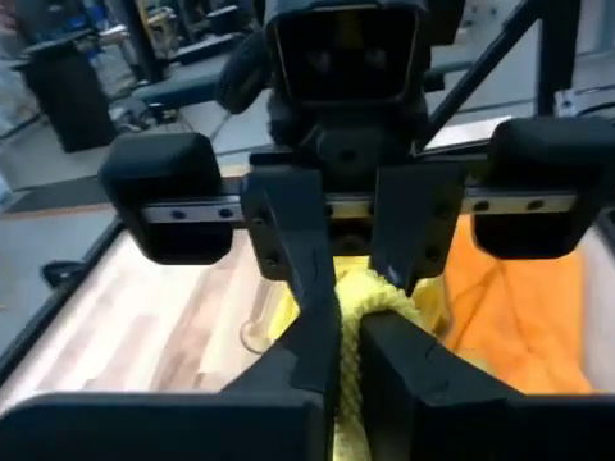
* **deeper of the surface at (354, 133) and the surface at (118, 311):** The surface at (118, 311).
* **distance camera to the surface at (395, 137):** 155 mm.
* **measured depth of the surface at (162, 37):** 1068 mm.
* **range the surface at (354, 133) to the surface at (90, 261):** 653 mm.
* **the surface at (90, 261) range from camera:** 679 mm.
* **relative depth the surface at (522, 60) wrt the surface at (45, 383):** 89 mm.
